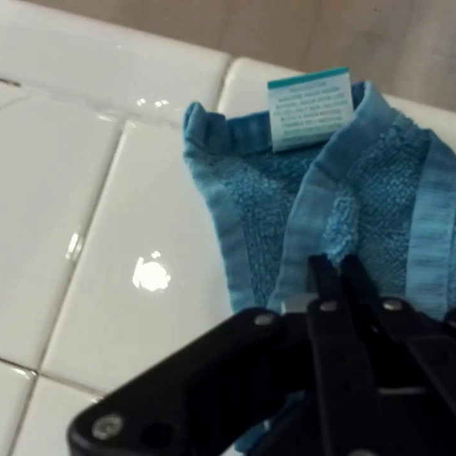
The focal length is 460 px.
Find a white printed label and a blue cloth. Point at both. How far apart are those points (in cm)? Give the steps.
White printed label: at (311, 111), depth ≈ 18.0 cm
Blue cloth: at (377, 183), depth ≈ 17.3 cm
Offset in the image plane ≈ 3.7 cm
Depth offset = 18.0 - 17.3 = 0.7 cm
Straight-line distance = sqrt(offset in the image plane^2 + depth offset^2) = sqrt(3.7^2 + 0.7^2) = 3.8 cm
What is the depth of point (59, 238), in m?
0.194
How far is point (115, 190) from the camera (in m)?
0.195
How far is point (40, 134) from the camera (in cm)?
20.2
